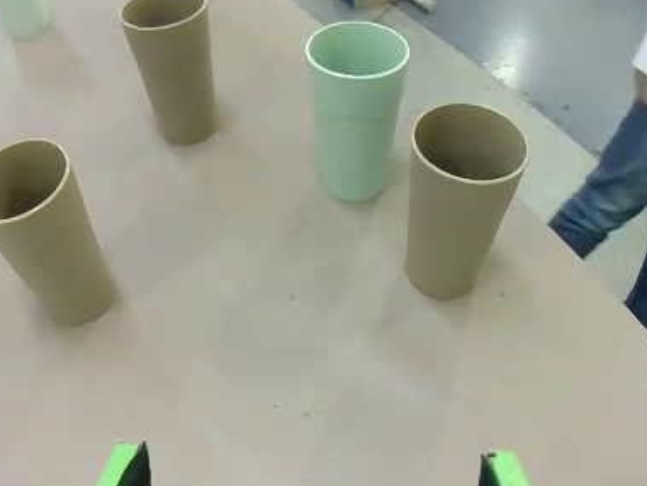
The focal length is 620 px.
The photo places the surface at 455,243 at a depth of 462 millimeters.
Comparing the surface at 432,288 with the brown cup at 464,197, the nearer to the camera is the brown cup at 464,197.
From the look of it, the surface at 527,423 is 457 millimeters from the camera.
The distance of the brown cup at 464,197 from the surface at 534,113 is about 1828 millimeters.
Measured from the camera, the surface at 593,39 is 2385 millimeters away.
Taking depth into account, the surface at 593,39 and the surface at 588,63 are 209 millimeters apart.
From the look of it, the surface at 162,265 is 556 millimeters from the camera.
